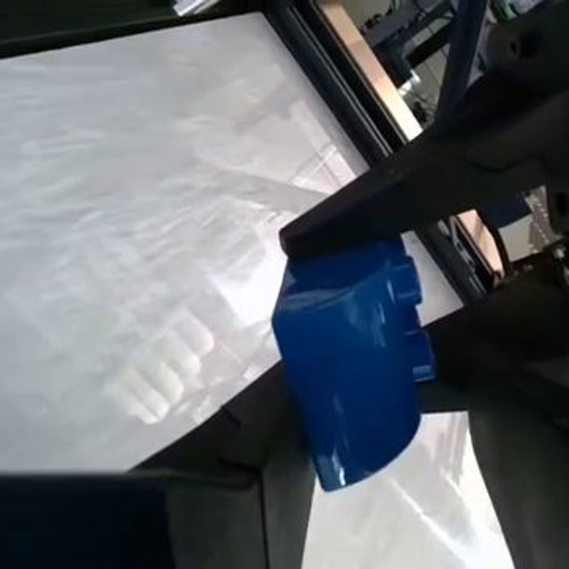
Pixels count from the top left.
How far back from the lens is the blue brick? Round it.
Looks like 9 cm.
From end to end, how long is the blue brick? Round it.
Roughly 5 cm.
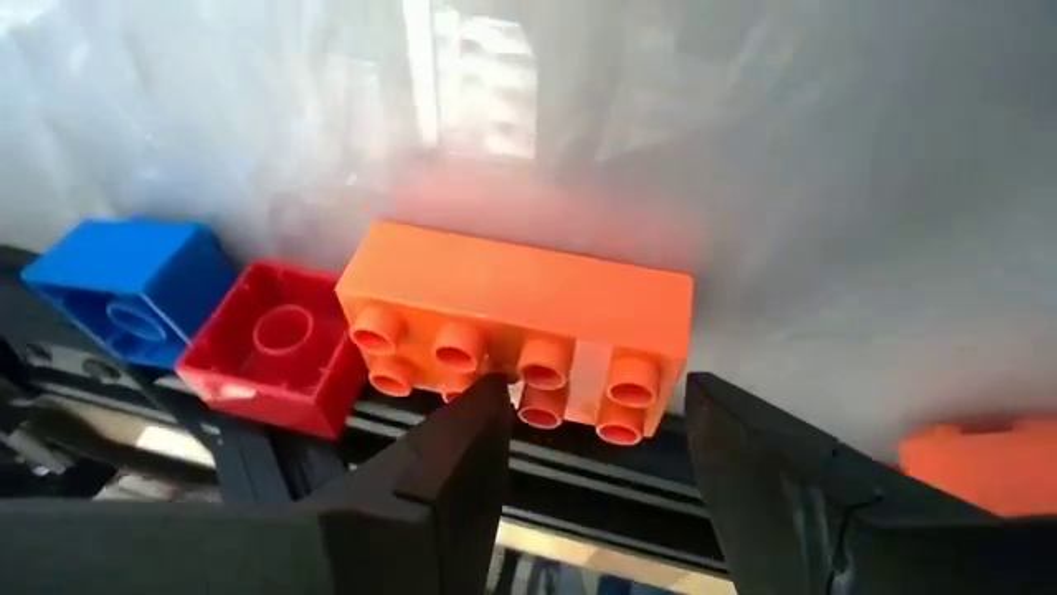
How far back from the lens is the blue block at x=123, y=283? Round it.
Looks like 10 cm.
